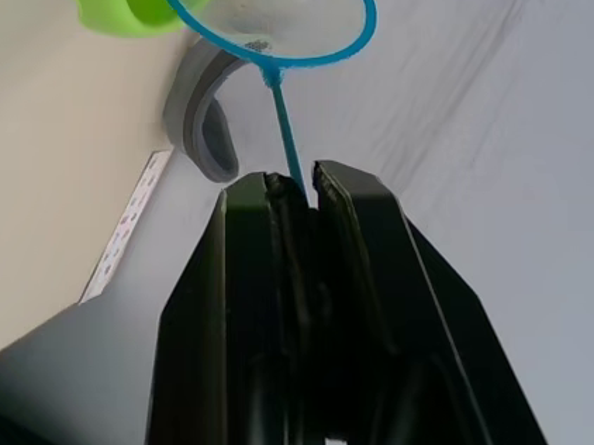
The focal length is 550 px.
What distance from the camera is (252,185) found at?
0.273ft

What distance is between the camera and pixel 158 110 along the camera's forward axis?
0.553 metres

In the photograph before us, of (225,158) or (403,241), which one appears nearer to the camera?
(403,241)

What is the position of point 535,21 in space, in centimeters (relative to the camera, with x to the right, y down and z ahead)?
(26.5, -22.5, 62.7)

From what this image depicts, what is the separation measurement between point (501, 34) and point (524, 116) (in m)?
0.096

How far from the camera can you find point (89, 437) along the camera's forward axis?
0.823m

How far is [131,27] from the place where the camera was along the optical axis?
198 mm

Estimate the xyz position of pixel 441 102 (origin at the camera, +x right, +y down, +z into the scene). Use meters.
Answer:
(0.167, -0.142, 0.656)

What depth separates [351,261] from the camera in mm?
67

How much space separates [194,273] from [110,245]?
63.1cm

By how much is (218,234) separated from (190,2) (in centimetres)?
13.8

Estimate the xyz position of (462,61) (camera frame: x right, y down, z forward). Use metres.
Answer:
(0.189, -0.186, 0.644)

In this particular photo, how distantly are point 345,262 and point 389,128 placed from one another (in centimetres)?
62.1

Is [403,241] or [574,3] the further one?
[574,3]

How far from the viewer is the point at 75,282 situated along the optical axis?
628mm

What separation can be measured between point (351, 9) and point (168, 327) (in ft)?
0.552

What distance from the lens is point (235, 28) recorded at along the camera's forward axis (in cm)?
18.6

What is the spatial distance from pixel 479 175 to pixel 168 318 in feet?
2.137

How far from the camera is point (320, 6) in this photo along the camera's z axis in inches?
7.77

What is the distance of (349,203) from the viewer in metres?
0.073
